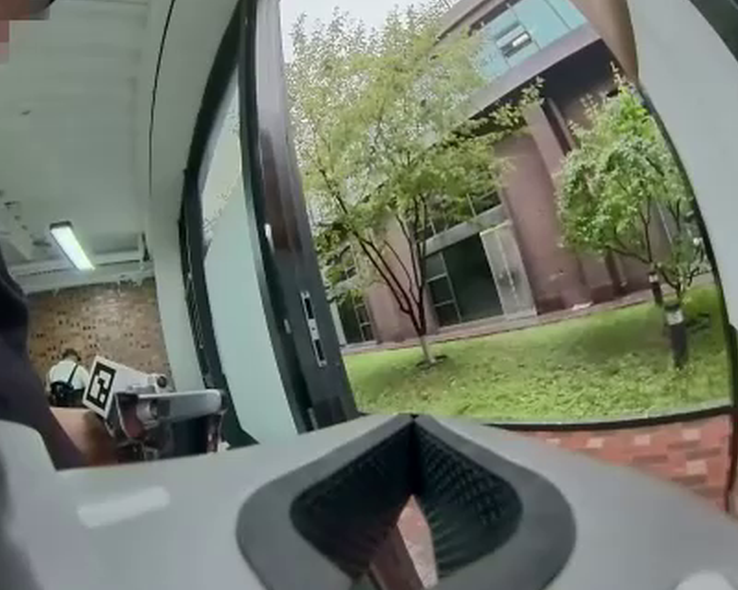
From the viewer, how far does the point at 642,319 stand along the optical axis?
9.029ft

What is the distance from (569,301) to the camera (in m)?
5.65

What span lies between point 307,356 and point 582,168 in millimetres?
3520

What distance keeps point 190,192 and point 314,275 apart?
7.136 feet

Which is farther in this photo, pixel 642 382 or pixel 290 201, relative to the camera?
pixel 642 382

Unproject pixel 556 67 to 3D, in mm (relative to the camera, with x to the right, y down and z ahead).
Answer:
(4166, -5372, 4415)

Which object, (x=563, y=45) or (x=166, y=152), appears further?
(x=563, y=45)

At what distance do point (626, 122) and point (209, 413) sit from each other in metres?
3.72

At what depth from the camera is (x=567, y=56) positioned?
13.243 feet

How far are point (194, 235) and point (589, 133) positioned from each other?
4286mm

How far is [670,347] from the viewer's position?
5.625 ft

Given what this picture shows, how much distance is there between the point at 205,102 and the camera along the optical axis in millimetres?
1430

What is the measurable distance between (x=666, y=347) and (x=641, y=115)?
2.39m

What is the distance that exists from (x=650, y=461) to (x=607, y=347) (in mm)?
2096

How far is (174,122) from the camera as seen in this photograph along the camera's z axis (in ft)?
5.18

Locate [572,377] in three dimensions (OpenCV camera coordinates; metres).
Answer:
(1.967, 0.839, 2.243)

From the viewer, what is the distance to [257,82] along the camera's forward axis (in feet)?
2.10

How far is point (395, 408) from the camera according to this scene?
3334 mm

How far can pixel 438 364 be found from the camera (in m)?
4.84

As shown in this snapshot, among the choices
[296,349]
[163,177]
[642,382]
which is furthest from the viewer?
[163,177]

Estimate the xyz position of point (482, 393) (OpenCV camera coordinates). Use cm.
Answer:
(122.4, 110.9, 282.5)

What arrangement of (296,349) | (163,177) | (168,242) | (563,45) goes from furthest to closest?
(563,45), (168,242), (163,177), (296,349)
